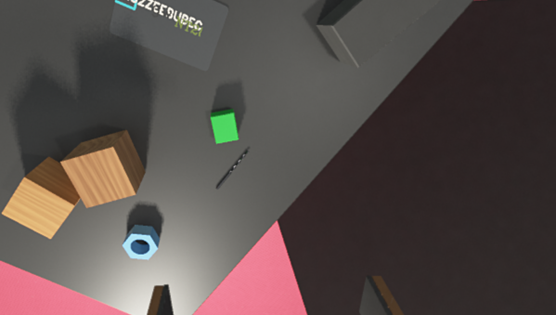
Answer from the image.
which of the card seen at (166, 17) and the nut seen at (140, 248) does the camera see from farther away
It would be the nut.

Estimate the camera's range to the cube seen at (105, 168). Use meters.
Roughly 0.25 m from the viewpoint.

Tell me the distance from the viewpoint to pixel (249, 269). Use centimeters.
I'd estimate 138 cm.

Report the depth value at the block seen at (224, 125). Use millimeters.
I'd estimate 292 mm.

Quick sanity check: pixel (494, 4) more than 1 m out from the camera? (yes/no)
No

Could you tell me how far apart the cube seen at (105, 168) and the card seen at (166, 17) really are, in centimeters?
Somewhere around 13 cm.

